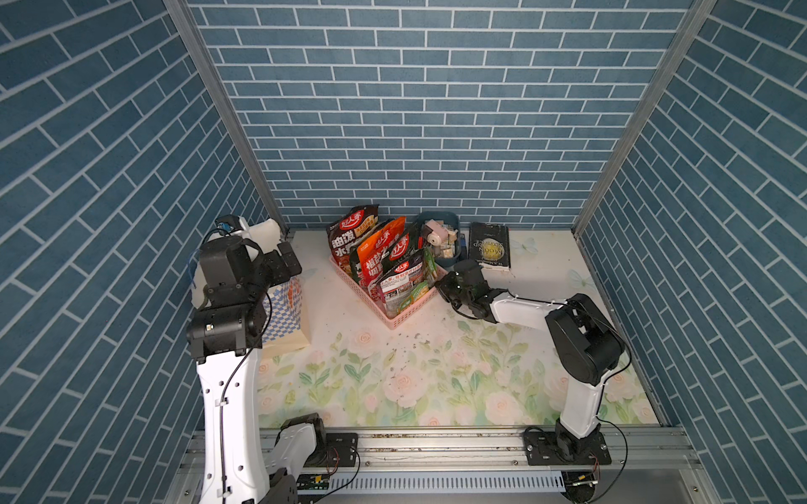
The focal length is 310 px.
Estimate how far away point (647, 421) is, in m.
0.807
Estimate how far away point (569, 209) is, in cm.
120.9
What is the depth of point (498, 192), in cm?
114.0
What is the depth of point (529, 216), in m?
1.231
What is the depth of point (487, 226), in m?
1.231
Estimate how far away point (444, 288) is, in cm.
86.8
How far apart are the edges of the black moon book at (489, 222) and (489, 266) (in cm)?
21.0
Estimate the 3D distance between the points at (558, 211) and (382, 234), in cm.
74.1
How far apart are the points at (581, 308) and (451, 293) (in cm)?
37.3
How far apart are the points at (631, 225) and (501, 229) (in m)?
0.427
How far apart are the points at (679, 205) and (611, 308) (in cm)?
42.0
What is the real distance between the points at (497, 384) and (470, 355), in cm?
10.9
